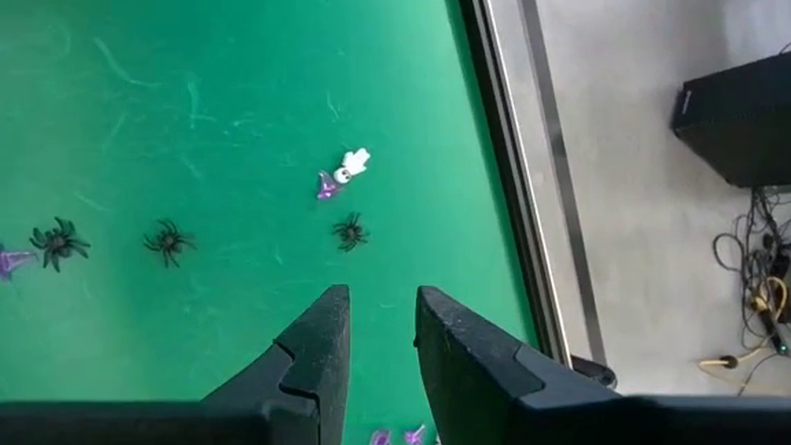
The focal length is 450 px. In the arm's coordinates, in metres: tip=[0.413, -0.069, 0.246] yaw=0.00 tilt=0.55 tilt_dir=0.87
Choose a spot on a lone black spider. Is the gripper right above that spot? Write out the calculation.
Lone black spider: at (352, 231)
Going straight down, the gripper lands at: (244, 275)
Error right in the image ≈ 0.090 m
Error up in the image ≈ 0.036 m
Image right, in the arm's axes = (cos(yaw), sin(yaw)) = (cos(0.00), sin(0.00)) = (1.000, 0.000)
Image up, in the arm's axes = (-sin(yaw), cos(yaw)) = (0.000, 1.000)
Move = error right × image right + error up × image up = 0.090 × (1.000, 0.000) + 0.036 × (0.000, 1.000) = (0.090, 0.036) m
New position = tip + move = (0.413, -0.069) + (0.090, 0.036) = (0.503, -0.033) m
Length of the move = √(0.090² + 0.036²) = 0.097 m
Lined up (within 0.02 m)? 0.097 ≥ 0.02, so no
